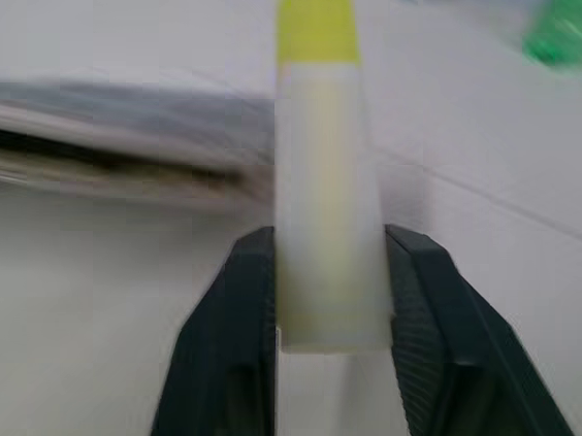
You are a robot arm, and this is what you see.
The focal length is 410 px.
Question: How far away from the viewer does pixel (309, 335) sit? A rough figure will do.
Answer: 8 cm

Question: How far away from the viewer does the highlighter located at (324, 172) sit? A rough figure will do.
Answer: 9 cm

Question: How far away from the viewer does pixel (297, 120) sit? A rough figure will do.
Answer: 10 cm

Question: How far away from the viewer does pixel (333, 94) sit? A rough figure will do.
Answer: 10 cm

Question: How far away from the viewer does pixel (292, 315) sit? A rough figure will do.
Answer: 8 cm

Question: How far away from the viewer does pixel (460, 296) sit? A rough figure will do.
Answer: 7 cm

